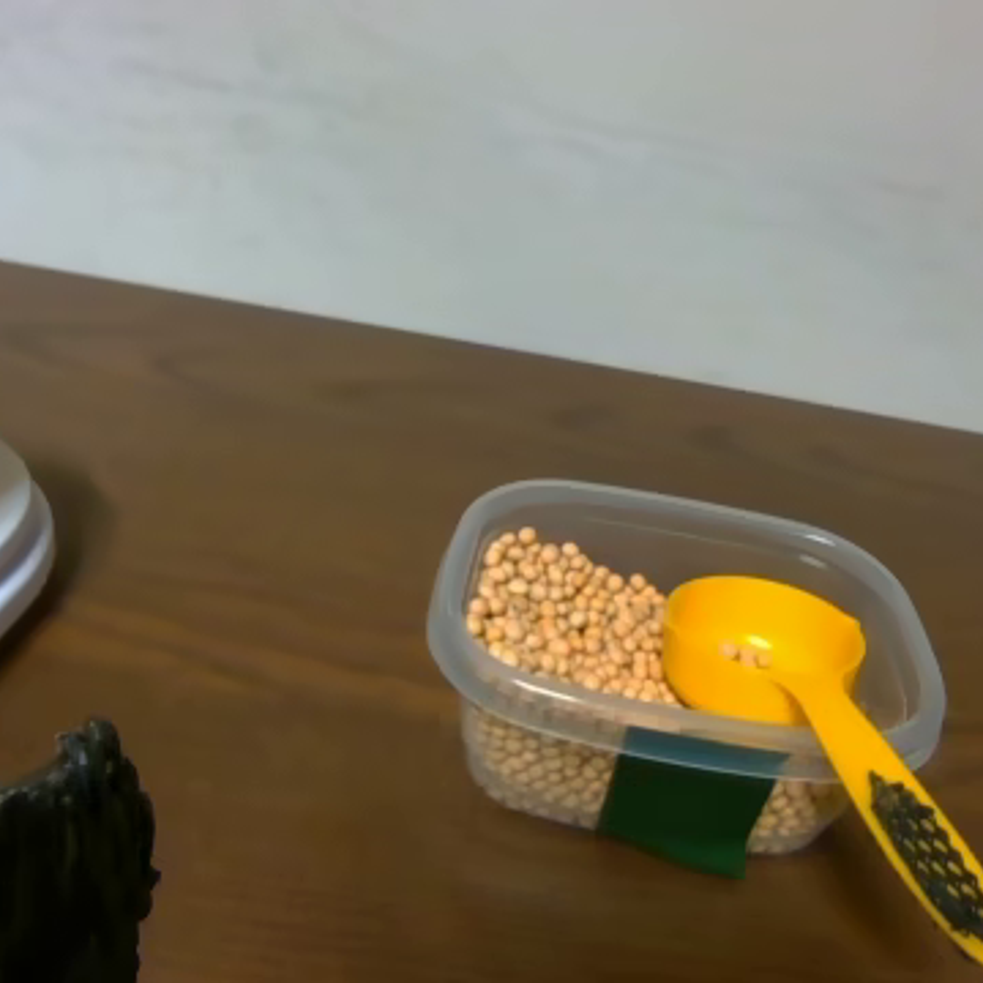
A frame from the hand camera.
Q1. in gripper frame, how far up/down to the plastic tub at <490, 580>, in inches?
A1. You'd move 3.2 inches down.

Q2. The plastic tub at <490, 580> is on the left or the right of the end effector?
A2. Left, that's it.

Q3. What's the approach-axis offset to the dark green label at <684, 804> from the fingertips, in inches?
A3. Approx. 5.2 inches.

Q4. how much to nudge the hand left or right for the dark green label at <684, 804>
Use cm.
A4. About 3.6 centimetres right, I think.

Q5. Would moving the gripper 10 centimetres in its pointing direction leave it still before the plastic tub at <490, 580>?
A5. yes

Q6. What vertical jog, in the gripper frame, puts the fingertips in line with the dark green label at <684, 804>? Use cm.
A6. It's 12.6 centimetres down in the gripper's frame.

